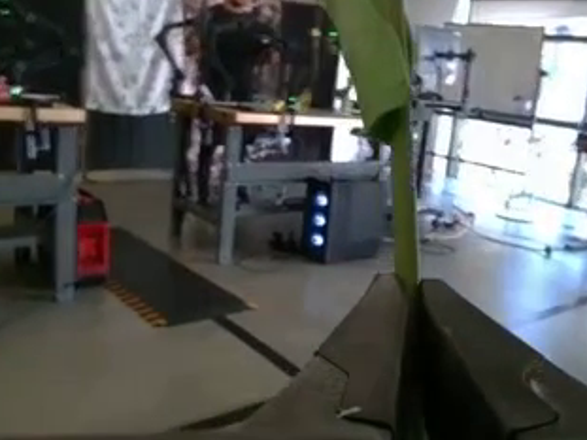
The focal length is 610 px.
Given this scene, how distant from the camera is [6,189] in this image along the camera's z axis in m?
2.49

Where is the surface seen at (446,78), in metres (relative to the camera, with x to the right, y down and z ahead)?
(1.044, -0.964, 4.056)

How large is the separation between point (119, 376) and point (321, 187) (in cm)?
165.3

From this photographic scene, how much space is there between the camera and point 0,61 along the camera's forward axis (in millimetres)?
2744

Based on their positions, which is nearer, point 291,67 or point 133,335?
point 133,335

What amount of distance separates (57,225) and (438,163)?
3.17 metres

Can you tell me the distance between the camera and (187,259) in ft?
11.21

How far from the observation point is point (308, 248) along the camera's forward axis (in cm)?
360.8

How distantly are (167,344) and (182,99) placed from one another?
5.205 feet

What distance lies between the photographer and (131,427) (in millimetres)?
1885

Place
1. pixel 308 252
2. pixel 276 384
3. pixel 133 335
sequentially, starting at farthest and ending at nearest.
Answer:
1. pixel 308 252
2. pixel 133 335
3. pixel 276 384

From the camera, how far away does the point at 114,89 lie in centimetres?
508.3

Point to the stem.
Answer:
(399, 218)

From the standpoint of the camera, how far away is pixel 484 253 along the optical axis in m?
4.06

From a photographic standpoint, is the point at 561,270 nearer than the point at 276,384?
No

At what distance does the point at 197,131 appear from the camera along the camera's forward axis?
3.60 metres

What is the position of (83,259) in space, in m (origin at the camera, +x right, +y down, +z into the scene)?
(-0.928, 0.175, 2.846)

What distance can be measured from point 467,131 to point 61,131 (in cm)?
333.4
